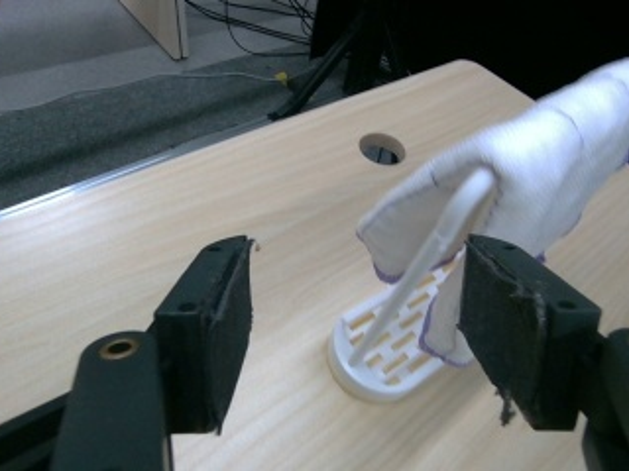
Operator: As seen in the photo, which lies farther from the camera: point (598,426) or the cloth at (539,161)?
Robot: the cloth at (539,161)
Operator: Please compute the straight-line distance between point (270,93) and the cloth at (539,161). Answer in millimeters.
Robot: about 1470 millimeters
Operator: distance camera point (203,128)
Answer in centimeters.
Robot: about 134.5 centimeters
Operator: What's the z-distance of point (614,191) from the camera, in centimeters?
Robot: about 44.6 centimeters
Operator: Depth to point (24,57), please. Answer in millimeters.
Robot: about 1417 millimeters
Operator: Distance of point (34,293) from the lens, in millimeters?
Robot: about 288 millimeters
